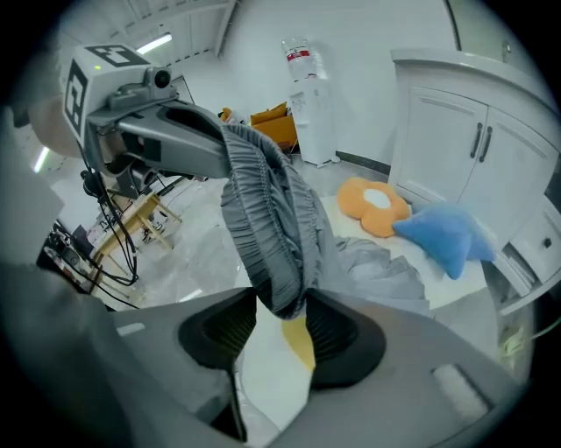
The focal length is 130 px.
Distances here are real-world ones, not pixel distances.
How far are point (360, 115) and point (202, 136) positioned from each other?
4.206 ft

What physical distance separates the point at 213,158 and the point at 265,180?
0.04 m

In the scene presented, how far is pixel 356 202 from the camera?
427 mm

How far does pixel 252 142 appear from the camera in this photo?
3.38 inches

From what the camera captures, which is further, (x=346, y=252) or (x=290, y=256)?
(x=346, y=252)

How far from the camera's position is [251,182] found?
3.43 inches

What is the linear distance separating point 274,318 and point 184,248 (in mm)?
977

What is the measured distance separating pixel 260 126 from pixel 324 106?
27.55 inches

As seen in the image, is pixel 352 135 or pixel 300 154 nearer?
pixel 352 135

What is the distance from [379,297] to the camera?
221 mm

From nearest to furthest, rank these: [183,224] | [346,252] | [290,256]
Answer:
[290,256], [346,252], [183,224]

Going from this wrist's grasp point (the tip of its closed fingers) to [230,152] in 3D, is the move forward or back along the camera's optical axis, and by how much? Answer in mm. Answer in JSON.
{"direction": "back", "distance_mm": 25}

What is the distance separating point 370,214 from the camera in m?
0.39

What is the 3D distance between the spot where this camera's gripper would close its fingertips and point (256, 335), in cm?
31.5

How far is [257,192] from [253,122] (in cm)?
162.4

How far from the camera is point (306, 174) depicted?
1.20 metres

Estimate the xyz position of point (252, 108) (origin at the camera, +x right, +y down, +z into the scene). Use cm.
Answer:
(-58.3, -233.9, 208.6)

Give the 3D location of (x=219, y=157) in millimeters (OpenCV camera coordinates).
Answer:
(-44, -48, 82)

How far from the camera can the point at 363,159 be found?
1028 millimetres

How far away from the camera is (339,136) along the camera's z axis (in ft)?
3.59

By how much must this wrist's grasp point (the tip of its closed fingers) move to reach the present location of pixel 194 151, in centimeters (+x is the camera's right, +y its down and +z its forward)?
(-5.2, -10.3, -3.4)

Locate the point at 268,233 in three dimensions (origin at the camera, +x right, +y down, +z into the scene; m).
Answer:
(-0.010, 0.006, 0.099)

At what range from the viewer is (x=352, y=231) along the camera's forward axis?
428mm

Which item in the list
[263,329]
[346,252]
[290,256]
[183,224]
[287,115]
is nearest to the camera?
[290,256]

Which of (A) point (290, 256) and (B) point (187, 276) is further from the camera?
(B) point (187, 276)

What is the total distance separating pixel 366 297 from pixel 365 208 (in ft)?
0.95

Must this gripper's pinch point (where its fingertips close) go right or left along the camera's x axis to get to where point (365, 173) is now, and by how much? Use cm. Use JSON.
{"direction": "right", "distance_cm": 72.8}
